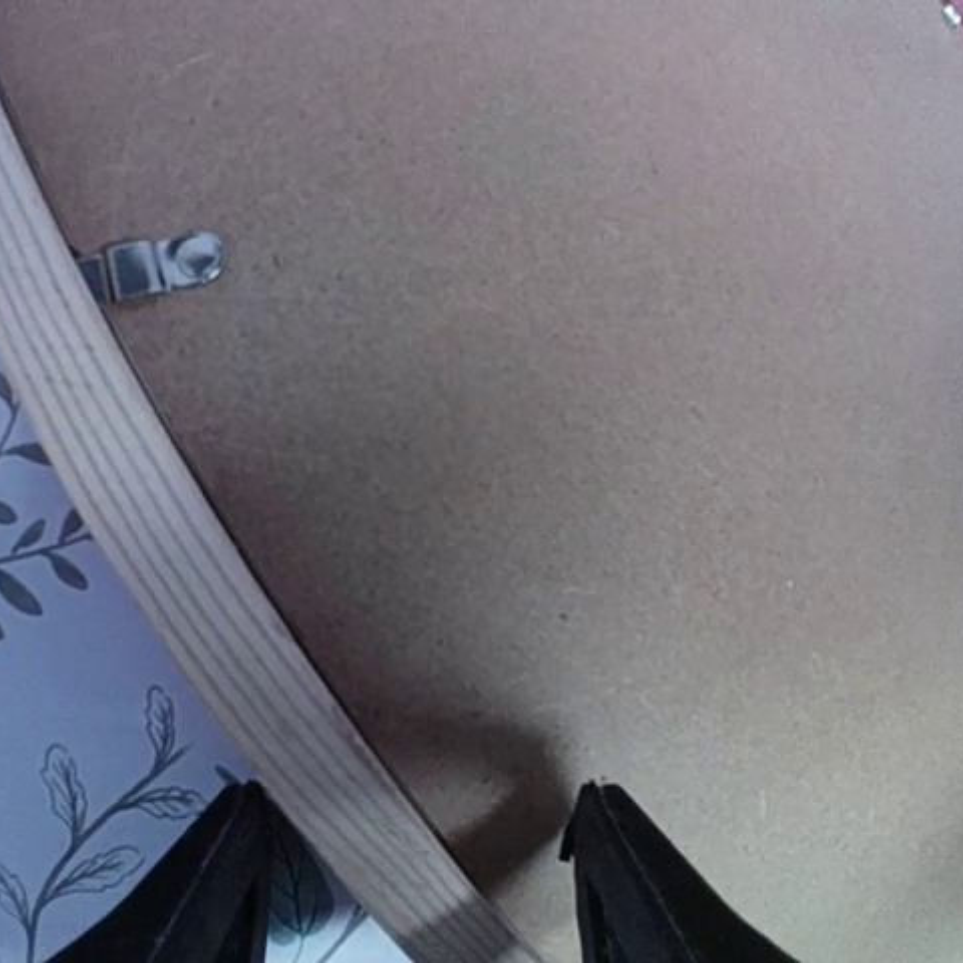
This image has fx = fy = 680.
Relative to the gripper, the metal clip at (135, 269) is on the left.
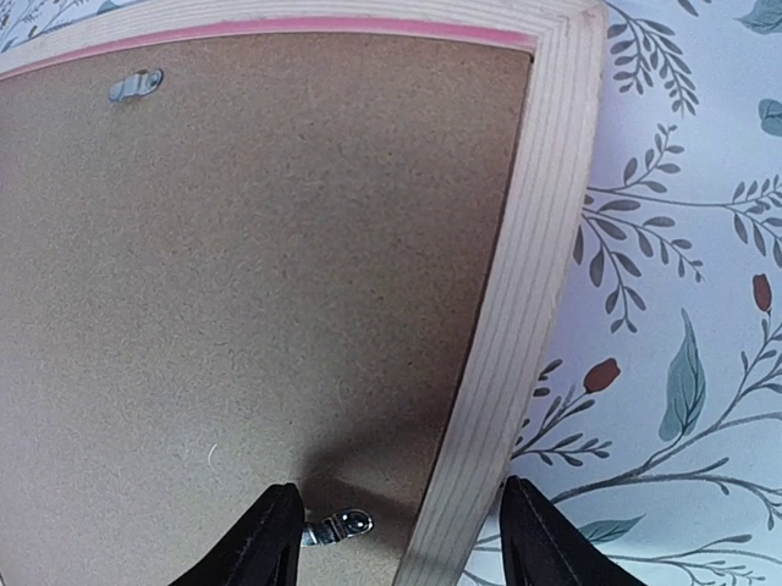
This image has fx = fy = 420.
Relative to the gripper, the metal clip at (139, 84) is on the left.
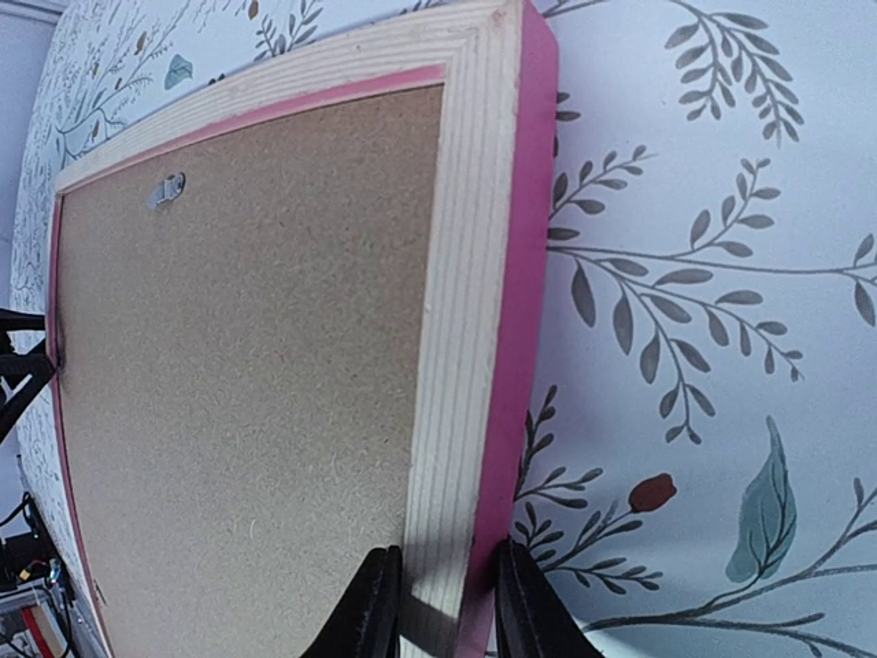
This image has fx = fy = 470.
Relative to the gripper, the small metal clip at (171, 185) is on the left.
